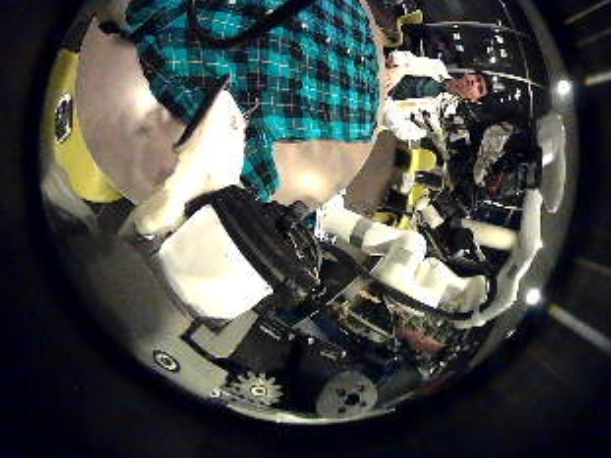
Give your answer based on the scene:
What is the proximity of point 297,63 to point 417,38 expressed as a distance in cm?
237.9

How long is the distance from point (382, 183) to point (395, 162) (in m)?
0.687

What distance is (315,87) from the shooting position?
0.627ft

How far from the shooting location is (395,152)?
239.3cm

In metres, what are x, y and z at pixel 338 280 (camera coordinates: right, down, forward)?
(0.089, 0.148, 0.437)

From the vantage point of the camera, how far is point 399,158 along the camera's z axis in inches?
95.44

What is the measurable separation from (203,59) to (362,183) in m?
2.159

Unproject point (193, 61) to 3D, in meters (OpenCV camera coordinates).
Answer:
(-0.149, -0.175, 0.071)

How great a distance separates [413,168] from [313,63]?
3.074m

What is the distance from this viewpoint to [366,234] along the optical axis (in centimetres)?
41.1

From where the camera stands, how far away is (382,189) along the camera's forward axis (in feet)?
8.470

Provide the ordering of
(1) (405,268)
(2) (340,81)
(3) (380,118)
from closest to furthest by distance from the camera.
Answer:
(2) (340,81), (1) (405,268), (3) (380,118)

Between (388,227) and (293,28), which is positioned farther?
(388,227)

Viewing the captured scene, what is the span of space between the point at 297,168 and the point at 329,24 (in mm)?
352

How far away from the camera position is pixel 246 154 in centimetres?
19.9

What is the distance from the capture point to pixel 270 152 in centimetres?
20.9

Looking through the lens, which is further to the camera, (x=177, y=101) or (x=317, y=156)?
(x=317, y=156)

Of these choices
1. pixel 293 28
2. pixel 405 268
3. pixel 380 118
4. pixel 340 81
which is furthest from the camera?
pixel 380 118

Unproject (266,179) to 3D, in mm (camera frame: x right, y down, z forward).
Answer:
(-67, -78, 239)

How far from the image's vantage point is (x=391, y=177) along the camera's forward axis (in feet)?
8.917

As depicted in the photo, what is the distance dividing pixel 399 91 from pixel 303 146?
851 millimetres

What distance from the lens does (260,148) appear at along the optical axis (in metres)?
0.200
